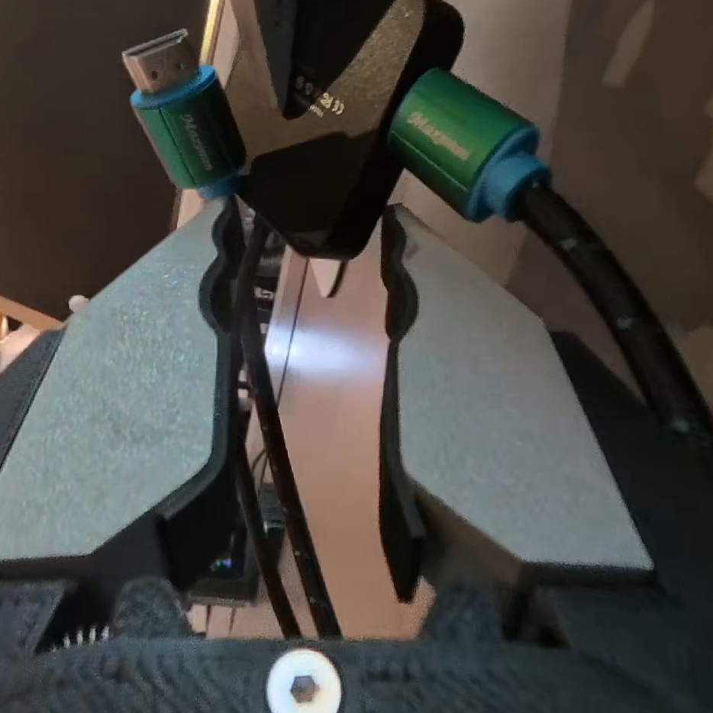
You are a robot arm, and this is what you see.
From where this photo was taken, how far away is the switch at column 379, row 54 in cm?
11.9 centimeters
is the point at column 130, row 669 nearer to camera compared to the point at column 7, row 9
Yes
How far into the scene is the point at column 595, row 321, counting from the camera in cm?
13.4 centimeters
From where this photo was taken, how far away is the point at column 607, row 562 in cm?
6.9 centimeters
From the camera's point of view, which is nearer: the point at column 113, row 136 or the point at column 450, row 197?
The point at column 450, row 197
